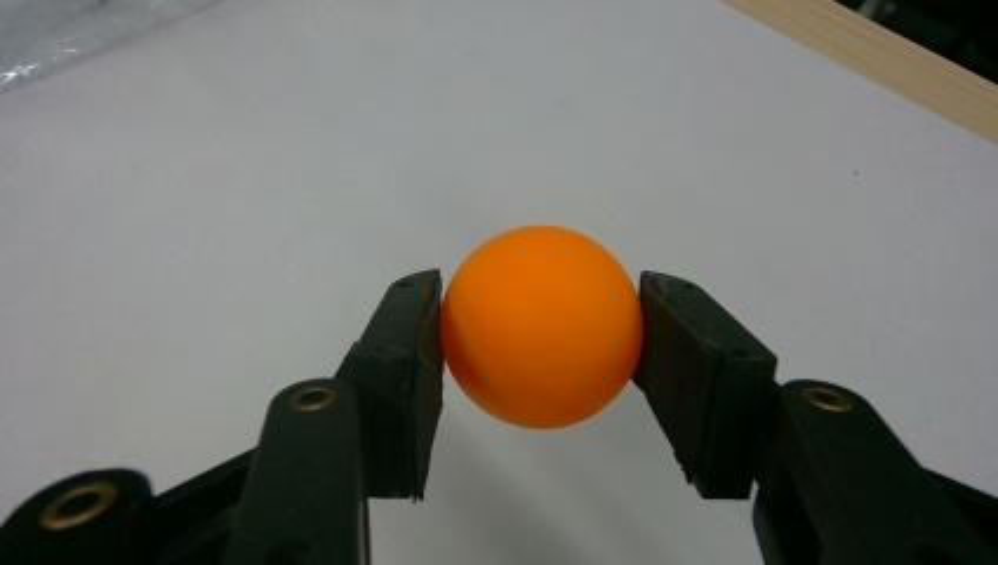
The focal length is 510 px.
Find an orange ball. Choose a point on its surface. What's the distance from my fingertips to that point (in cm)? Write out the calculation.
Where the fingertips would meet: at (538, 311), depth ≈ 11.2 cm
Orange ball: at (542, 323), depth ≈ 8.2 cm
Ahead = object depth - fingertip depth = 8.2 - 11.2 = -3.0 cm
Right of the fingertips ≈ -0.2 cm
Down from the fingertips ≈ 0.0 cm
Total distance = √(ahead² + right² + down²) = √((-3.0)² + (-0.2)² + 0.0²) = 3.0 cm
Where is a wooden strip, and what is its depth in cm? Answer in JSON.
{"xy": [881, 48], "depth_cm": 31.8}
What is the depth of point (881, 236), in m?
0.23
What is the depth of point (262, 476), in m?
0.06
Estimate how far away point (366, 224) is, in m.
0.21
